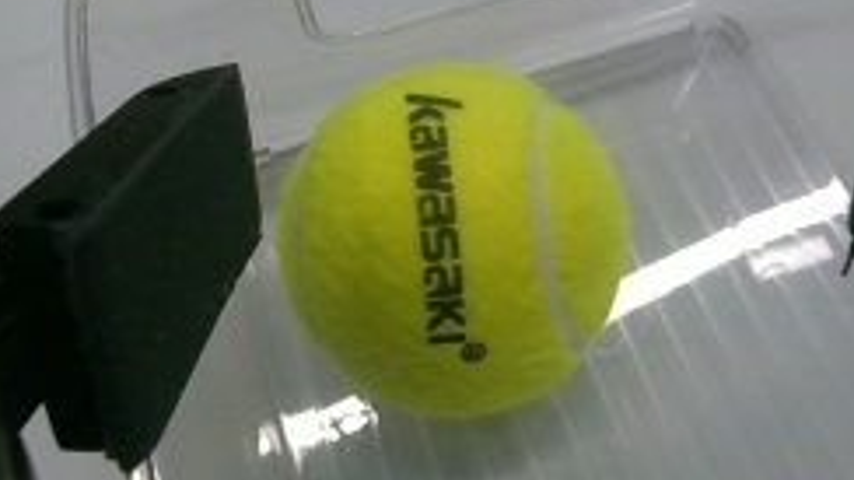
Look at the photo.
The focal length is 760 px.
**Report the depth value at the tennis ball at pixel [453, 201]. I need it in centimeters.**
11.9 centimeters.

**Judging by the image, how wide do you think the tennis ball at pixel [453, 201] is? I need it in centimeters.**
Around 6.0 centimeters, I'd say.

